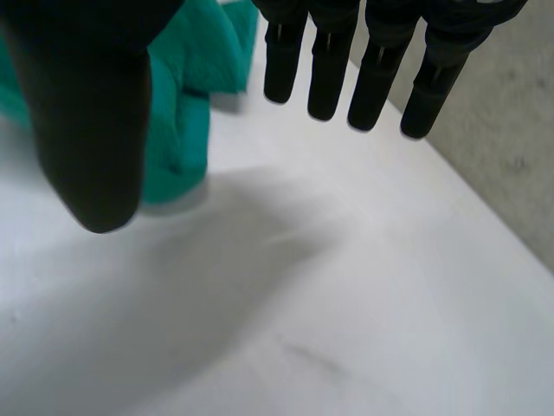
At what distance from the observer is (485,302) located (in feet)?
1.081

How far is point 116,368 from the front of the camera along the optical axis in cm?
13.6

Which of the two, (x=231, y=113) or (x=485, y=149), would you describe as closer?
(x=231, y=113)

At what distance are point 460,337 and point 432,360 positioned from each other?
0.166 ft

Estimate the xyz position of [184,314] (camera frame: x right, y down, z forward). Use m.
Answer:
(-0.043, 0.052, 0.163)

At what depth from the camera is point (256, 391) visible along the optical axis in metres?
0.157

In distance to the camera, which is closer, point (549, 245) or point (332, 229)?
point (332, 229)

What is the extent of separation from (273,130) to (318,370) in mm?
208

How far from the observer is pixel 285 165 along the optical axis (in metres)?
0.288

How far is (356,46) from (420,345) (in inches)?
23.26

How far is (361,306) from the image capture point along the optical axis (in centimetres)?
22.9

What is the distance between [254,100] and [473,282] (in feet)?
0.942

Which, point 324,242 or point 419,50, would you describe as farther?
point 419,50

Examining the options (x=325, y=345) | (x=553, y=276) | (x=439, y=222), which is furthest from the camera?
(x=553, y=276)

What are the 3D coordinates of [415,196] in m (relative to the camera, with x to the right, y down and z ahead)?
(0.167, -0.011, 0.401)

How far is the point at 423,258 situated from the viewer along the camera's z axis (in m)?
0.315

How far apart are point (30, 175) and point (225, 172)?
11.5 cm

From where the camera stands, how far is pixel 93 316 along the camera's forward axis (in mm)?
143

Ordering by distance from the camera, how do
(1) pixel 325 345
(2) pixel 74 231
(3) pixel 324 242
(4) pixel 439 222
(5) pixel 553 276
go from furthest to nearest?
1. (5) pixel 553 276
2. (4) pixel 439 222
3. (3) pixel 324 242
4. (1) pixel 325 345
5. (2) pixel 74 231

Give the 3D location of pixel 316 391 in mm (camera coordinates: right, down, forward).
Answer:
(22, 95, 173)

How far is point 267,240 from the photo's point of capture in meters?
0.222

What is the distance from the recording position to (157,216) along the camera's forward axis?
190mm

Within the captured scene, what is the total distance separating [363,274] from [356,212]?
0.218 feet
